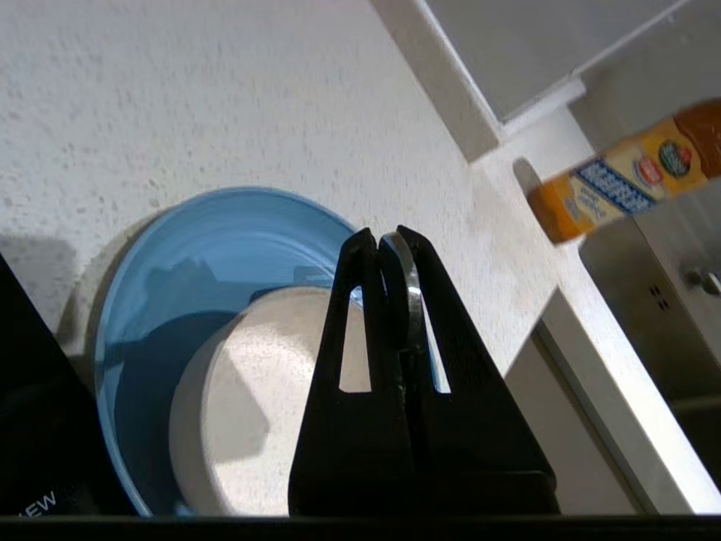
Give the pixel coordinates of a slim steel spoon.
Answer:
(411, 288)

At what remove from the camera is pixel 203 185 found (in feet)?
0.886

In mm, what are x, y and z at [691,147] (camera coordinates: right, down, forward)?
(309, -115, 465)

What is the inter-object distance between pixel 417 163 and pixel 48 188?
0.963ft

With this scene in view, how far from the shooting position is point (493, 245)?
0.467 metres

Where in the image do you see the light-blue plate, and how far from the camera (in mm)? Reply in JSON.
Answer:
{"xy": [220, 240], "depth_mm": 248}

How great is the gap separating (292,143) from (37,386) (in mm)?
217

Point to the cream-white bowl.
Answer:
(250,391)

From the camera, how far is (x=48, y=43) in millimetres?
237

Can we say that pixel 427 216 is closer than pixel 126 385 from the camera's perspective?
No

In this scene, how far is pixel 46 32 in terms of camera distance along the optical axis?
23.9 cm

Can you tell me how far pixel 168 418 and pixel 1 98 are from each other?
0.164 metres

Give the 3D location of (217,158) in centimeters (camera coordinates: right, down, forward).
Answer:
(-8.5, -6.6, 28.3)

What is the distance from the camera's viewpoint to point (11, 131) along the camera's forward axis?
0.210m

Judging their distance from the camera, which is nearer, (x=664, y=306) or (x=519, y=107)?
(x=519, y=107)

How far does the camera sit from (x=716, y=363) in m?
0.928

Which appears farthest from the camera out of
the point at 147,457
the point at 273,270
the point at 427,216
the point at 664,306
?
the point at 664,306

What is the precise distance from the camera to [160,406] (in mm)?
202

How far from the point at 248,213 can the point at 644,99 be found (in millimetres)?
947

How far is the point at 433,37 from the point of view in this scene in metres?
0.477
